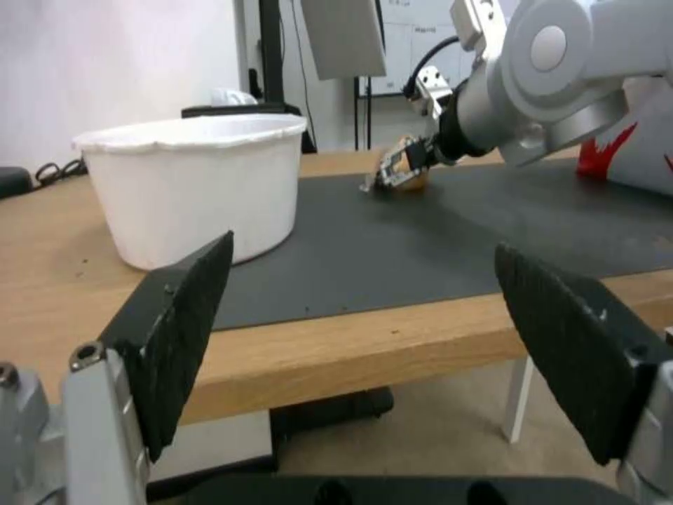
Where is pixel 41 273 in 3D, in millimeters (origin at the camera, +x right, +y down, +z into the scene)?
(-290, 15, 331)

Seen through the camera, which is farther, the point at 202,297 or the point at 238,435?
the point at 238,435

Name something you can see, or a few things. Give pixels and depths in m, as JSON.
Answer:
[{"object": "bag", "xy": [416, 184], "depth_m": 0.515}]

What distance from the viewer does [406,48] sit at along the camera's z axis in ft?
9.098

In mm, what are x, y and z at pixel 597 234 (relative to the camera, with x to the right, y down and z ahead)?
(284, -15, 364)

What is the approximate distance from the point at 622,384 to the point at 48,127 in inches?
37.48

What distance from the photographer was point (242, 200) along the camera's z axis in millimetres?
299

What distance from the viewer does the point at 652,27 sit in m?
0.226

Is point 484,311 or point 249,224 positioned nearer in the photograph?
point 484,311

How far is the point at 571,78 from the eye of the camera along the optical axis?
25.8cm

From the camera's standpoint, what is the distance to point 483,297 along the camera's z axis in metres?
0.274

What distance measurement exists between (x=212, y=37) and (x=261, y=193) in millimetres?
565

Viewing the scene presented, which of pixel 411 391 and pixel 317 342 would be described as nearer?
pixel 317 342

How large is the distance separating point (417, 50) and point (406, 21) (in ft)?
0.640

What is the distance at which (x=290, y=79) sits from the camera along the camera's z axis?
281.7cm

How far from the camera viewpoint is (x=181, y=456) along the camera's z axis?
3.343 ft

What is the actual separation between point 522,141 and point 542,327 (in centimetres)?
27.6

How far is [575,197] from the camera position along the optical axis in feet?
1.558
